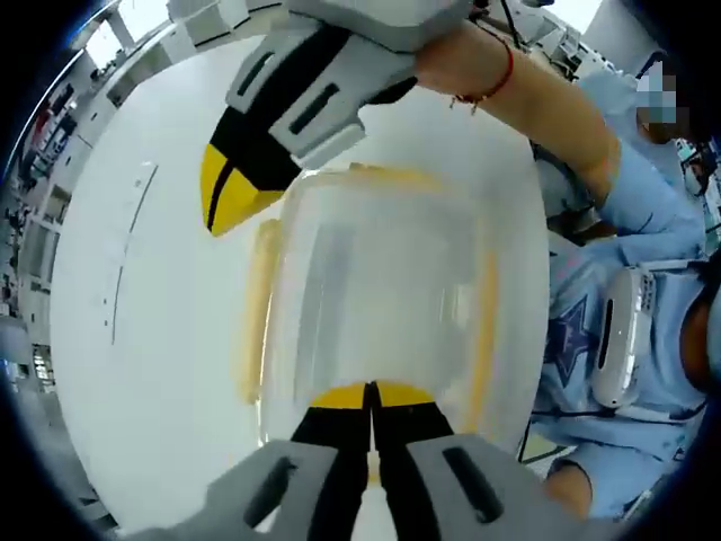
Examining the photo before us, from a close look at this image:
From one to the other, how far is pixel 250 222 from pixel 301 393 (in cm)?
17.3

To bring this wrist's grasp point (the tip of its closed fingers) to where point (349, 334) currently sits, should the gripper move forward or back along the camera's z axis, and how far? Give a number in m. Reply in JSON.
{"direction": "forward", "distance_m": 0.075}

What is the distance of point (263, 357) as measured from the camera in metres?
0.19

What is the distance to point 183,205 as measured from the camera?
223mm

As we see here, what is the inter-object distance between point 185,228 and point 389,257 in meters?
0.24

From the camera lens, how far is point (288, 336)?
0.649ft

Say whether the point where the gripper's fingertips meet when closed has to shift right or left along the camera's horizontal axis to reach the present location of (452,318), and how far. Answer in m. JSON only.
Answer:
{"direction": "right", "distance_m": 0.080}

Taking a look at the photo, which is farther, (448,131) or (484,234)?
(448,131)

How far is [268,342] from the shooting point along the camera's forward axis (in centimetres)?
19.6

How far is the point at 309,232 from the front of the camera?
0.712 ft

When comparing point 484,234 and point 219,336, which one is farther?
point 484,234

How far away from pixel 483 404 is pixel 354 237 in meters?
0.21

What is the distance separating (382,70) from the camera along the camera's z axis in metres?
0.06

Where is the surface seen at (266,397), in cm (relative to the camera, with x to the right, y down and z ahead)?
(-9.4, 11.8, 18.5)

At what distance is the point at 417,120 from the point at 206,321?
33.3cm

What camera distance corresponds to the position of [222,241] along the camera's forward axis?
8.43 inches

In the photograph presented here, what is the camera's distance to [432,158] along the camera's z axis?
23.7 cm

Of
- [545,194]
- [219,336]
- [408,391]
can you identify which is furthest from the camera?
[545,194]

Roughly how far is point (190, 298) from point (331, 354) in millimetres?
163

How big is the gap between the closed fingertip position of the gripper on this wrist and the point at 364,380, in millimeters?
81

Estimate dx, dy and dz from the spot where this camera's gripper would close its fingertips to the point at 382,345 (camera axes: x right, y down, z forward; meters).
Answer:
(0.016, 0.014, 0.074)

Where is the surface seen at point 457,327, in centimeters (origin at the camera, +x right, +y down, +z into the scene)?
(8.3, 5.2, 20.2)

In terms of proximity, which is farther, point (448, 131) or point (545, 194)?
point (545, 194)

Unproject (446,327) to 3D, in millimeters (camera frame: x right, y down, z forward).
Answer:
(72, 51, 202)

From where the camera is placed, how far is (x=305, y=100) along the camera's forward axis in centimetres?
7.2

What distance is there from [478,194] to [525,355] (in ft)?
0.59

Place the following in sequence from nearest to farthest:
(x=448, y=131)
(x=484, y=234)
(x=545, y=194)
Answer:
(x=484, y=234) < (x=448, y=131) < (x=545, y=194)
